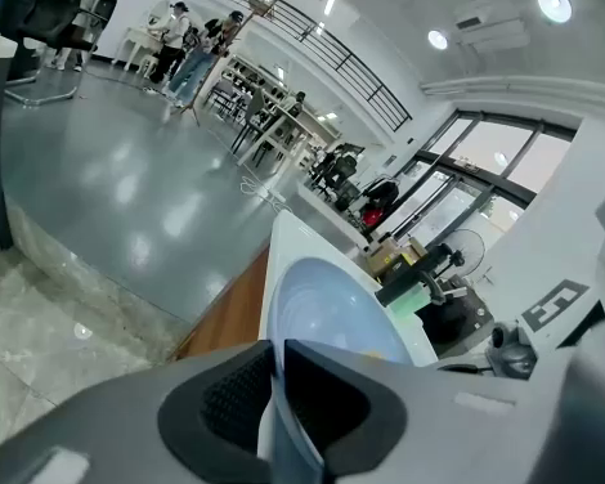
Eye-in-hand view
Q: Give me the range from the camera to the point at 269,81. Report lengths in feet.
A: 13.7 feet.
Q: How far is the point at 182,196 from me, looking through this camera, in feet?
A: 3.3 feet.
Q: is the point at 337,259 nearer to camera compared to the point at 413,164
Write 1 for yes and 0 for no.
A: 1
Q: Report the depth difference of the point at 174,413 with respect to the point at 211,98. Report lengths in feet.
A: -11.3 feet.
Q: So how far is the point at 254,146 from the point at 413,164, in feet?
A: 14.0 feet.
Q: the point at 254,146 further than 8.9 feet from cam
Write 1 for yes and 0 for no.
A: 0
